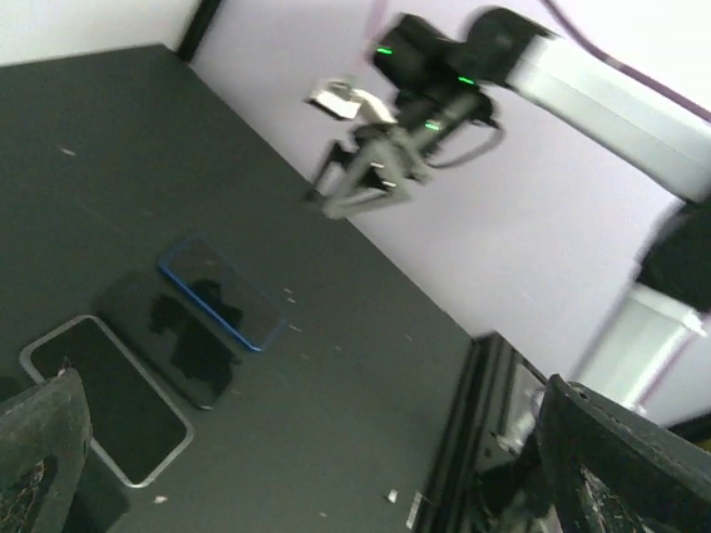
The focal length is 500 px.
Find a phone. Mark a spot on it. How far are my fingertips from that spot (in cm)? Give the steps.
Where the fingertips would meet: at (314, 405), depth ~ 9.6 cm
Phone: at (141, 432), depth ~ 41.7 cm
Ahead = object depth - fingertip depth = 41.7 - 9.6 = 32.1 cm
Right of the fingertips ~ -14.5 cm
Down from the fingertips ~ 13.4 cm
Distance = sqrt(ahead**2 + right**2 + down**2) = sqrt(32.1**2 + (-14.5)**2 + 13.4**2) = 37.7 cm
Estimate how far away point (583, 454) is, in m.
0.08
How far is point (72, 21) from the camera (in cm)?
61.9
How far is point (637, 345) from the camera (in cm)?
42.9
